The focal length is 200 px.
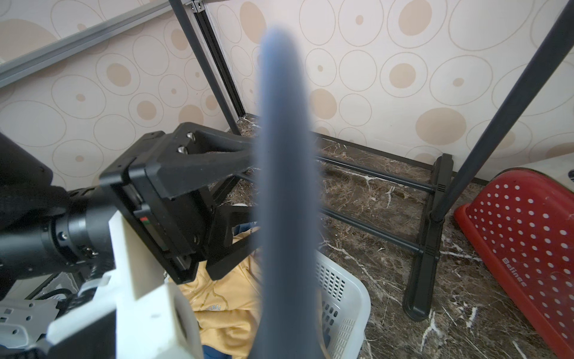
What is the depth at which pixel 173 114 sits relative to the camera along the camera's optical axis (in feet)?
2.43

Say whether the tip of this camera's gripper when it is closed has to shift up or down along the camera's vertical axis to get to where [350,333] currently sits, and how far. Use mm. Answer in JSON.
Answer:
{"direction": "down", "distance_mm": 167}

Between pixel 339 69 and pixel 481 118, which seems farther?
pixel 339 69

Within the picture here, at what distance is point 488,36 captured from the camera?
35.9cm

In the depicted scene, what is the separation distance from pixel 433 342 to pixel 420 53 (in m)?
0.53

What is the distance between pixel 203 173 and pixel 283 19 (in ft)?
1.97

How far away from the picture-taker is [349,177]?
0.59m

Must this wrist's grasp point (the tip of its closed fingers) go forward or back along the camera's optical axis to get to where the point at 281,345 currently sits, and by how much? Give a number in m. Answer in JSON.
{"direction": "back", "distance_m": 0.028}

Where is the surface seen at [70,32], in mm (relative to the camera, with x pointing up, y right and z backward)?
(331, -527, -487)

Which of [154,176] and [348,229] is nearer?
[154,176]

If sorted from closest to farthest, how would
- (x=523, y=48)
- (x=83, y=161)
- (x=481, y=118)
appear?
(x=523, y=48)
(x=481, y=118)
(x=83, y=161)

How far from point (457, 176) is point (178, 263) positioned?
42.0 centimetres

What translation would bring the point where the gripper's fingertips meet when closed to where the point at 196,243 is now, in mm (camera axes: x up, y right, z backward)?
(5, -68, -56)

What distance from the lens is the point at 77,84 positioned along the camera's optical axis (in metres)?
0.52

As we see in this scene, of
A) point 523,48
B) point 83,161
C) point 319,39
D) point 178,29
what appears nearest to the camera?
point 523,48

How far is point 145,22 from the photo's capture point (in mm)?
593

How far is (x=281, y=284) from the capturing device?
83 millimetres

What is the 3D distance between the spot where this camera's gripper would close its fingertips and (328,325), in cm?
37.4

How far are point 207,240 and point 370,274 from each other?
1.280 feet

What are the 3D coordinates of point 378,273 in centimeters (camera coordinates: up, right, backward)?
(-19.0, 19.7, -42.9)

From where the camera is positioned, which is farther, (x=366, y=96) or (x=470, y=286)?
(x=366, y=96)

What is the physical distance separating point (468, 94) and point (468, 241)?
29.6 cm

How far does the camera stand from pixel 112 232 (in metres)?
0.11

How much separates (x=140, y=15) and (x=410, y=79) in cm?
74.4

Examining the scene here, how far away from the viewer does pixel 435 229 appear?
1.385ft

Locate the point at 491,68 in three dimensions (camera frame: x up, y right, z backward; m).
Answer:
(0.198, 0.395, -0.385)

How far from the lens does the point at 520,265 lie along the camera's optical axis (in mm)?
330
